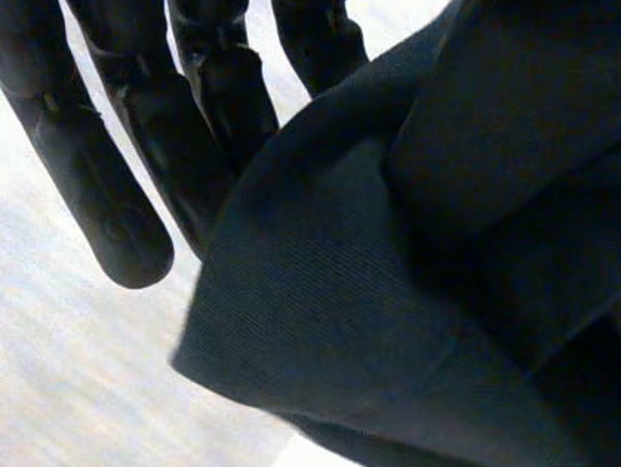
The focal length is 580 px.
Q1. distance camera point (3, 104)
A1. 57.0 cm

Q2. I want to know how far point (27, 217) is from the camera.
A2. 56.8 cm

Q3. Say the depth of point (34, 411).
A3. 55.4 cm

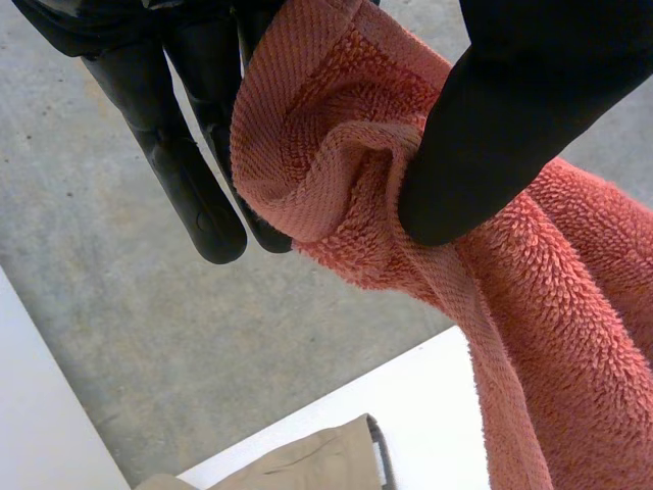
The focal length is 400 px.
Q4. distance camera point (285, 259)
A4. 66.4 cm

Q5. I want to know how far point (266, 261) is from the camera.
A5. 65.7 cm

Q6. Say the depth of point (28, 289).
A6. 57.9 cm

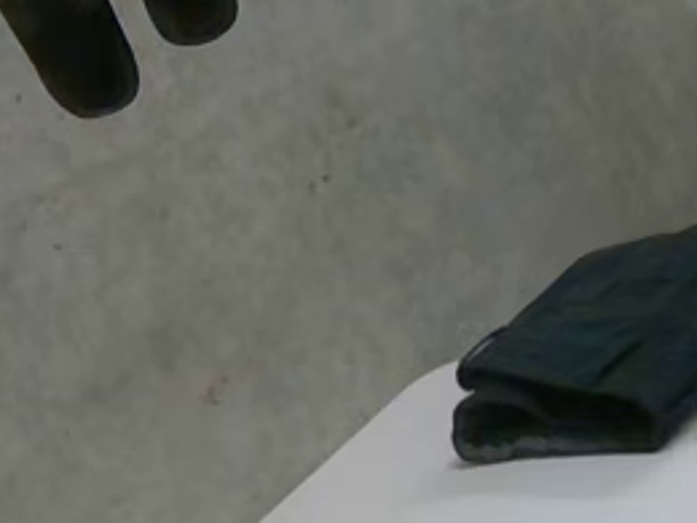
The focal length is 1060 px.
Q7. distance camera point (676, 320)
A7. 64.2 cm

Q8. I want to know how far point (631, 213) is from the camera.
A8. 140.3 cm

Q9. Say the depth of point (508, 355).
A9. 71.5 cm

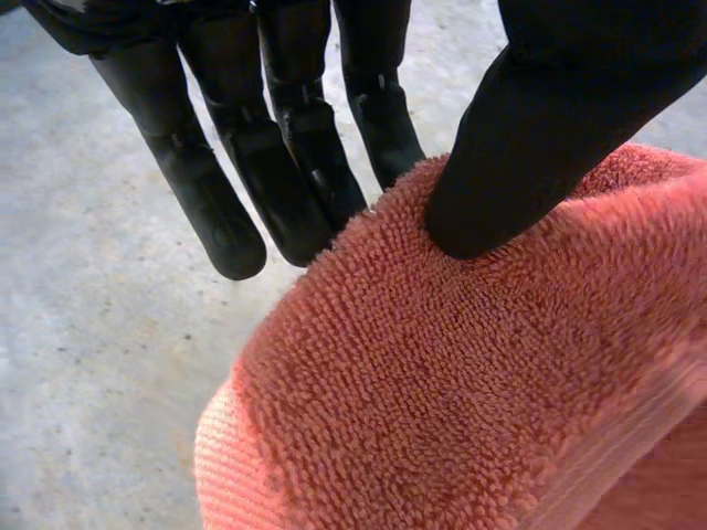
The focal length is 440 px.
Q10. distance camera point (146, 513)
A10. 50.1 cm

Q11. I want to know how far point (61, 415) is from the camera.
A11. 56.6 cm

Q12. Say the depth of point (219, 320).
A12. 60.6 cm

